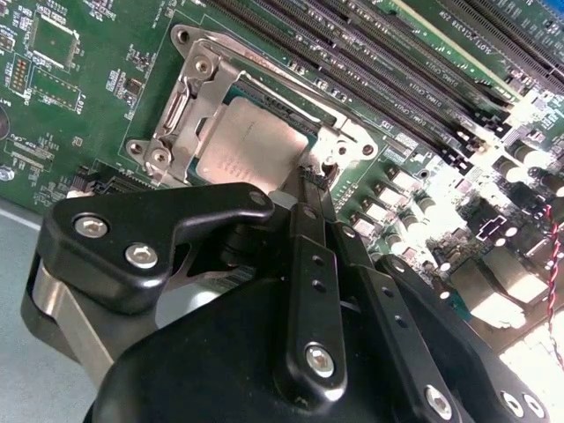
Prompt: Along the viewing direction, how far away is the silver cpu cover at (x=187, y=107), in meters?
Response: The depth is 0.149 meters.

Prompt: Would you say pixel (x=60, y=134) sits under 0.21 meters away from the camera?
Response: yes

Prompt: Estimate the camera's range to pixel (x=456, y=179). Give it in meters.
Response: It's about 0.172 meters away.

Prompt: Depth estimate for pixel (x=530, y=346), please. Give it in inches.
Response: 6.8 inches, roughly.

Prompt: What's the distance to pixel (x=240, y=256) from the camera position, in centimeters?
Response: Maybe 10.9 centimeters.

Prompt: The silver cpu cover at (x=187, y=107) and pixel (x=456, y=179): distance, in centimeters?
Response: Close to 13.3 centimeters.

